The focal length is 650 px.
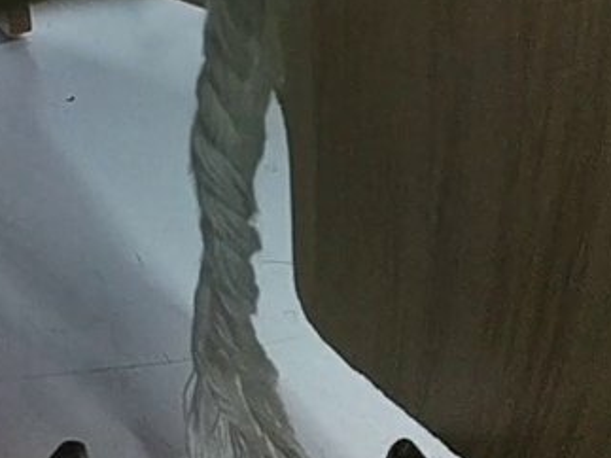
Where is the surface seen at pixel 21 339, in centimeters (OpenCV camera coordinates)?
(-6.9, 2.9, 14.9)

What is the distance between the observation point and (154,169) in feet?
0.688

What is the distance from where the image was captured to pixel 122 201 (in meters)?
0.195

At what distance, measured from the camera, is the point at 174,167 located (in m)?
0.212

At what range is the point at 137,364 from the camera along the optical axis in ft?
0.487

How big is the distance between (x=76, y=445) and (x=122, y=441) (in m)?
0.045

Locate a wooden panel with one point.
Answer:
(541, 254)

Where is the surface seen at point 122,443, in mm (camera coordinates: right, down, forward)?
(-38, 47, 130)

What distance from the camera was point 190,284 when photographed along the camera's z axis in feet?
0.559

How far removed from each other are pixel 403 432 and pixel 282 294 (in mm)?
50

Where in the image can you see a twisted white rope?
[233, 254]

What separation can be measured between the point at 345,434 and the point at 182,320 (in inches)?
1.97

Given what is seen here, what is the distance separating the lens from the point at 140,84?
0.830 ft

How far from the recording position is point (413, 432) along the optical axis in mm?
142

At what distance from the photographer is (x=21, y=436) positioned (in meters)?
0.128
